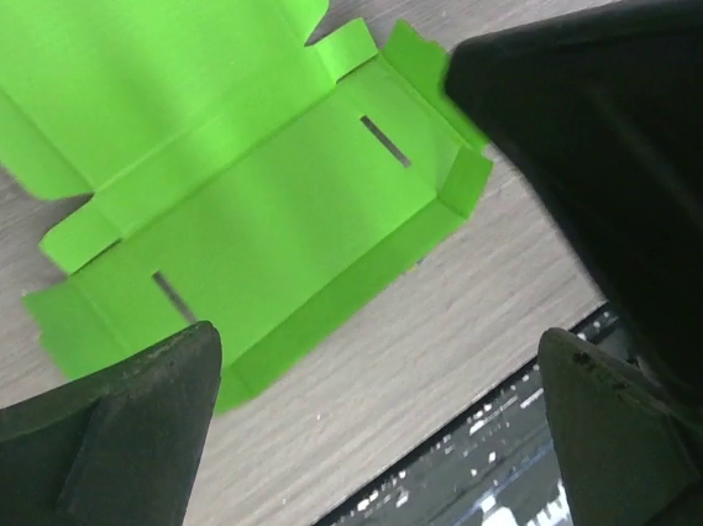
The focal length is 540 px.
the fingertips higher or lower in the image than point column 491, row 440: higher
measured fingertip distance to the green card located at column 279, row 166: 137 millimeters
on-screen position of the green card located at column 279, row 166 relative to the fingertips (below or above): above
